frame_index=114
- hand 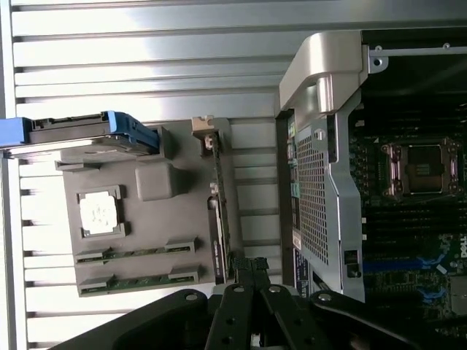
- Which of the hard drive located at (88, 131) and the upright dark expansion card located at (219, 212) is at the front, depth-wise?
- the hard drive
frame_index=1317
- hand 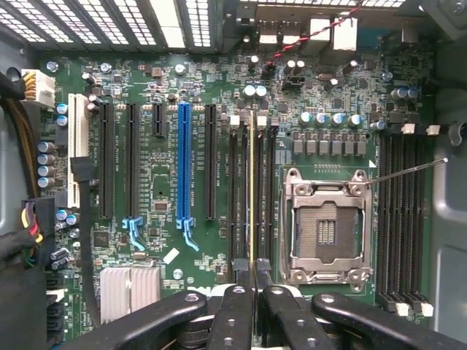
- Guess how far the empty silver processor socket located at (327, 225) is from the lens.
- 0.236 m
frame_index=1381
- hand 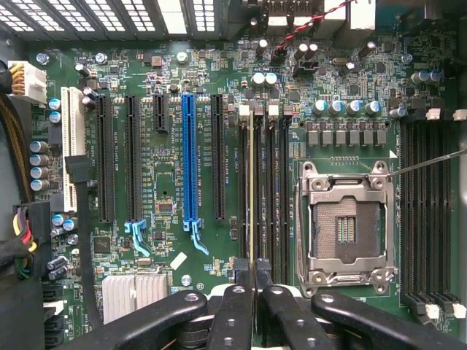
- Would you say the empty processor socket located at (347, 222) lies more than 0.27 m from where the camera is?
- no
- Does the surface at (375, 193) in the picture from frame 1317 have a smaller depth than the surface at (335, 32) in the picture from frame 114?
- no
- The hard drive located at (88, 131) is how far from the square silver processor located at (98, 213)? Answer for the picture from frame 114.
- 0.162 m
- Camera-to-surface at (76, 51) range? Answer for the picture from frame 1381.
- 0.208 m
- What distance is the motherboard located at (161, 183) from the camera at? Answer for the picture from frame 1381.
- 0.213 m
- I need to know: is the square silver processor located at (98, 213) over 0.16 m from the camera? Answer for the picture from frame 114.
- yes
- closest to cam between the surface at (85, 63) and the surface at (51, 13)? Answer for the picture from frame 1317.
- the surface at (51, 13)
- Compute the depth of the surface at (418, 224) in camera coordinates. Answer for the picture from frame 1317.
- 0.237 m
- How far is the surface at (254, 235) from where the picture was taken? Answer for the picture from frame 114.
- 0.371 m
